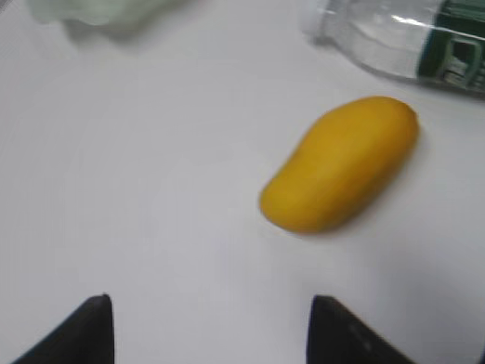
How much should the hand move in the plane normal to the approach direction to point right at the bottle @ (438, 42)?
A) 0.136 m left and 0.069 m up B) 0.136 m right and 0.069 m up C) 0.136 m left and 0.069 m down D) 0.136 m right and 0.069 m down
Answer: B) 0.136 m right and 0.069 m up
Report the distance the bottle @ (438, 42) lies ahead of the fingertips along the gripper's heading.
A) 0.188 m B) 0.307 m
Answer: A) 0.188 m
